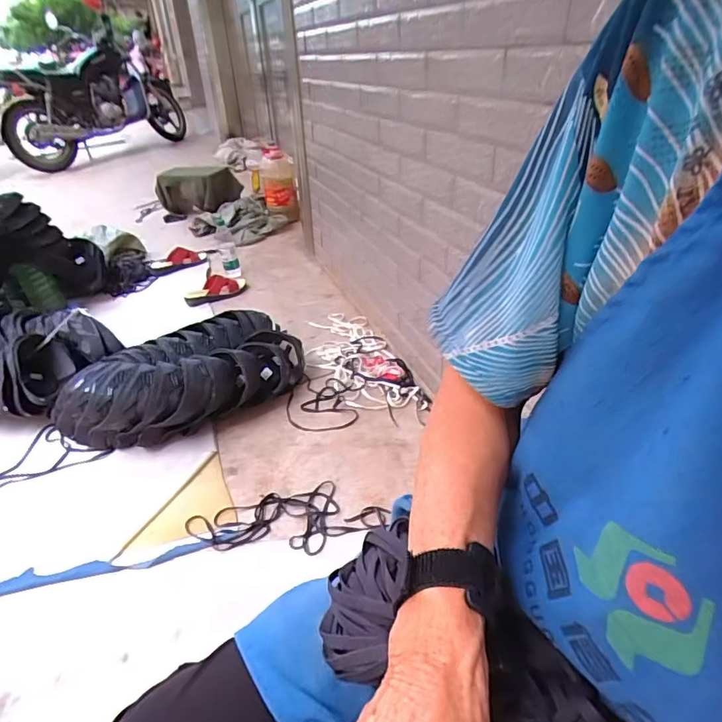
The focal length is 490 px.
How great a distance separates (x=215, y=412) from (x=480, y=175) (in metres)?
0.775

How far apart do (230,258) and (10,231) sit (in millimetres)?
746

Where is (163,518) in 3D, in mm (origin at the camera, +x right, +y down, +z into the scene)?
(-392, 314, 967)

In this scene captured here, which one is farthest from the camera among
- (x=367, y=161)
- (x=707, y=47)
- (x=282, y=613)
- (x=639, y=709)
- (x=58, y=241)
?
(x=58, y=241)

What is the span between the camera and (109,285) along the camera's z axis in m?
2.072

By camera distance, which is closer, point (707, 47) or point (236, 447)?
point (707, 47)

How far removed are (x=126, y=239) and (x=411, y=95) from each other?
1795 mm

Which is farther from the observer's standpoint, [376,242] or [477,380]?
[376,242]

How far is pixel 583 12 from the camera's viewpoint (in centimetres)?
56.8

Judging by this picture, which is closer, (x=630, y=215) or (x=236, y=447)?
(x=630, y=215)

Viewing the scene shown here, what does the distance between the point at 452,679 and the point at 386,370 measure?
1.122 m

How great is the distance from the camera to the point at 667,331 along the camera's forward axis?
0.660 ft

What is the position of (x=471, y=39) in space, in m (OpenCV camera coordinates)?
(0.181, -0.525, 0.793)

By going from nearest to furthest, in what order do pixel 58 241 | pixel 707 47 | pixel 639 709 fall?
pixel 707 47
pixel 639 709
pixel 58 241

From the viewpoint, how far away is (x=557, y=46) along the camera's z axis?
60.5 cm

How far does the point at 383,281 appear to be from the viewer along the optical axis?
144.1 cm

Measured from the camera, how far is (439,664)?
0.745 feet

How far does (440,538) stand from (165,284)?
1.967 m

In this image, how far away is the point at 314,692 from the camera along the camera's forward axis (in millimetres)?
304

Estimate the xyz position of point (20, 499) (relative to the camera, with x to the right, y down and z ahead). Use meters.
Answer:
(-0.760, 0.309, 1.086)

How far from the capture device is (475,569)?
0.253m

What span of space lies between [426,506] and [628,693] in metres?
0.128

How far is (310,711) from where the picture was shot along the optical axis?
0.296 meters
